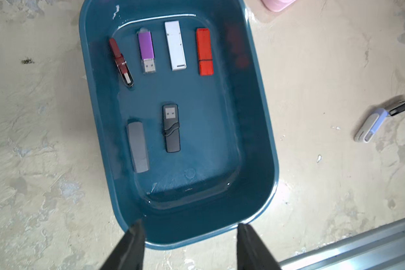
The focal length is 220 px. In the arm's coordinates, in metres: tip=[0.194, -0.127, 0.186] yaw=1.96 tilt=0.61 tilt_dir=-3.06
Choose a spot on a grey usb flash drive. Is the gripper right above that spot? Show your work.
Grey usb flash drive: at (138, 147)
Going straight down, the gripper lands at: (165, 174)
Offset right in the picture ≈ -0.031 m
Offset up in the picture ≈ 0.031 m
Picture right, in the arm's axes = (cos(yaw), sin(yaw)) = (cos(1.96), sin(1.96)) = (-0.379, 0.925)
Picture up, in the arm's axes = (-sin(yaw), cos(yaw)) = (-0.925, -0.379)
Move = offset right × picture right + offset up × picture up = -0.031 × (-0.379, 0.925) + 0.031 × (-0.925, -0.379) = (-0.017, -0.040) m
New position = tip + move = (0.194, -0.127) + (-0.017, -0.040) = (0.177, -0.167) m
Length of the move = √((-0.017)² + (-0.040)²) = 0.043 m
Lined up (within 0.02 m)? 0.043 ≥ 0.02, so no
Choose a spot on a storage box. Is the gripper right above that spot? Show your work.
Storage box: at (254, 118)
Going straight down, the gripper lands at: (165, 174)
Offset right in the picture ≈ 0.095 m
Offset up in the picture ≈ 0.060 m
Picture right, in the arm's axes = (cos(yaw), sin(yaw)) = (cos(1.96), sin(1.96)) = (-0.379, 0.925)
Picture up, in the arm's axes = (-sin(yaw), cos(yaw)) = (-0.925, -0.379)
Move = offset right × picture right + offset up × picture up = 0.095 × (-0.379, 0.925) + 0.060 × (-0.925, -0.379) = (-0.092, 0.065) m
New position = tip + move = (0.194, -0.127) + (-0.092, 0.065) = (0.102, -0.062) m
Length of the move = √((-0.092)² + 0.065²) = 0.113 m
Lined up (within 0.02 m)? 0.113 ≥ 0.02, so no
